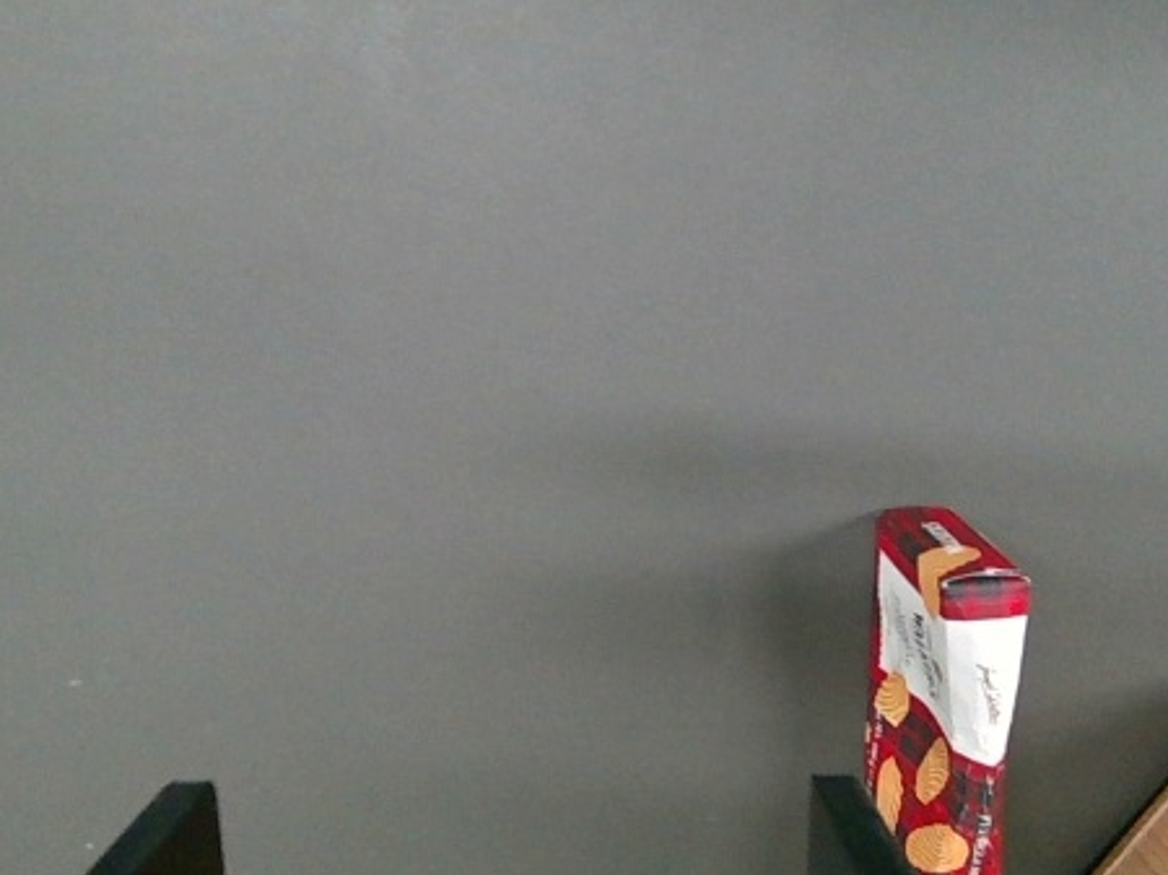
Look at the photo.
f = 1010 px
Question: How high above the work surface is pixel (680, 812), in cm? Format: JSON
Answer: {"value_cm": 0}

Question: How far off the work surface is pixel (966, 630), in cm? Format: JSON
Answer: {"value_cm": 10}

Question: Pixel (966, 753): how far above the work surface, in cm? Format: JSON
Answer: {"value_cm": 10}

